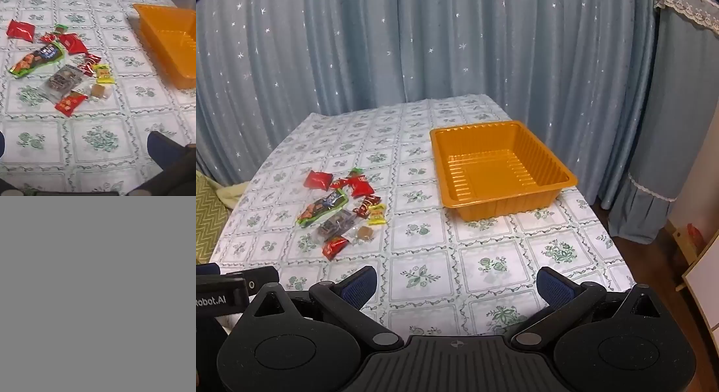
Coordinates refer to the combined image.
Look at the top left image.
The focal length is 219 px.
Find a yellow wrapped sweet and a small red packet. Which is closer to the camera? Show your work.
Yellow wrapped sweet: at (103, 75), depth ≈ 40.2 cm
Small red packet: at (70, 103), depth ≈ 34.3 cm
Compare the depths: 34.3 < 40.2
Closer: small red packet
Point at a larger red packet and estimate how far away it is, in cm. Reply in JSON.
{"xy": [21, 31], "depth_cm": 46.2}
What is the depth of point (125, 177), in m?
0.272
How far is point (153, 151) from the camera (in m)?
0.124
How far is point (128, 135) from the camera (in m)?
0.323
